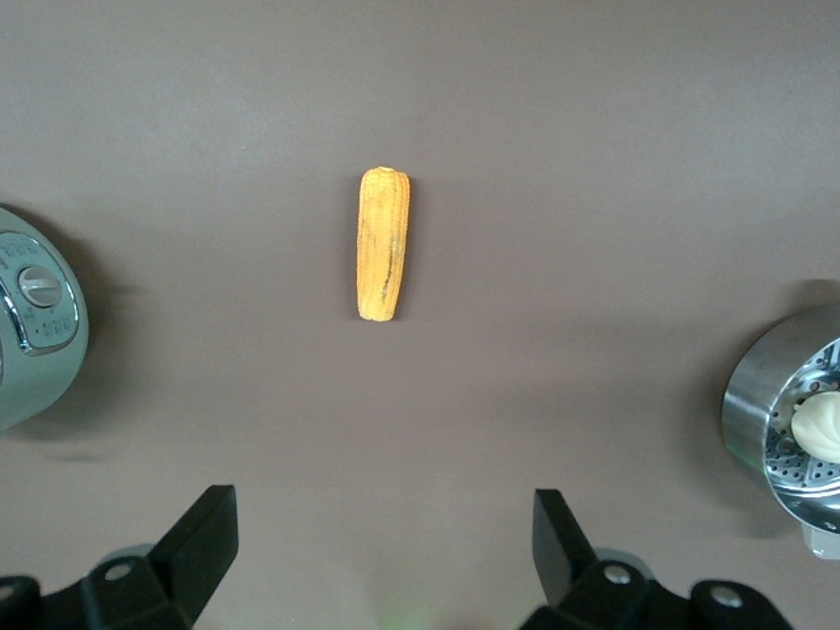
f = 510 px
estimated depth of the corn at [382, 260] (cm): 51
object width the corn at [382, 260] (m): 0.05
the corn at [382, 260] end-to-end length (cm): 16
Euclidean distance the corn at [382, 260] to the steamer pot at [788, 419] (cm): 50
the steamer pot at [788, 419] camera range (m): 0.58
